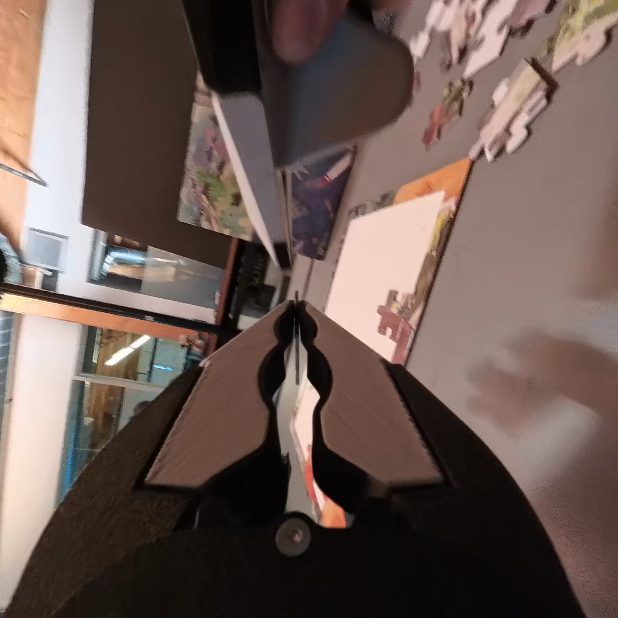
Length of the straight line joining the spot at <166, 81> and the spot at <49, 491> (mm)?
4836 mm.
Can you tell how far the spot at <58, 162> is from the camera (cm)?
325.4 cm.
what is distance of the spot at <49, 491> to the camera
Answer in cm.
343.8 cm.
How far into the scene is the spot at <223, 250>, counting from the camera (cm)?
50.3 cm.
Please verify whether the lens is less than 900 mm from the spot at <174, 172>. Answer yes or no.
Yes.
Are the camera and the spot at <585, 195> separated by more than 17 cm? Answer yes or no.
No.
